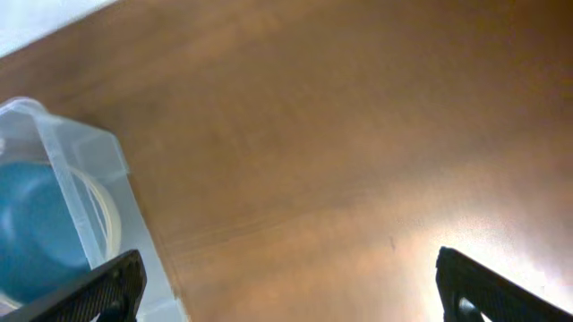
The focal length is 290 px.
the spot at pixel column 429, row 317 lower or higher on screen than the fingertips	lower
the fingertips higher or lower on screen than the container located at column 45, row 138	lower
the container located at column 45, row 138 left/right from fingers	left by 10 in
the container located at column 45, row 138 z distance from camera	12 in
